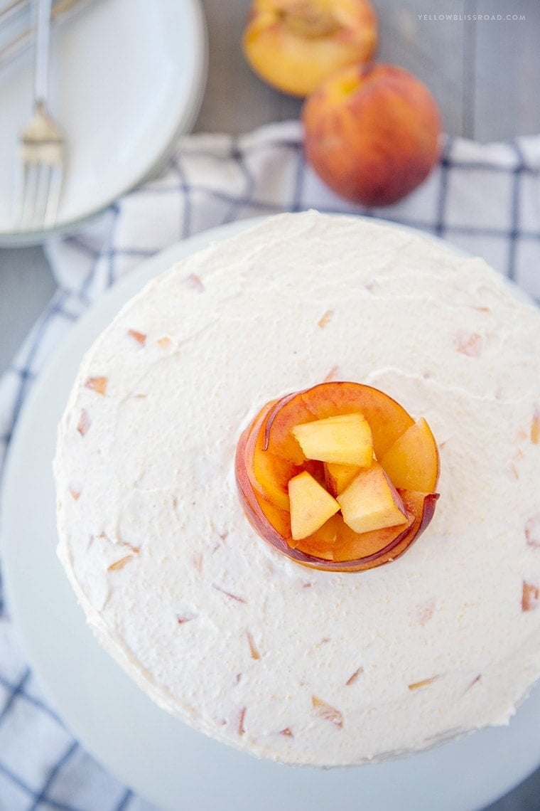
The 3D distance between the whole peach near 371,133 and point 37,102 comes to 17.9 centimetres.
Looking through the camera, the whole peach near 371,133 is about 59.8 centimetres away.
In the comparison between point 286,384 and point 37,102, the closer to the camera is point 286,384.
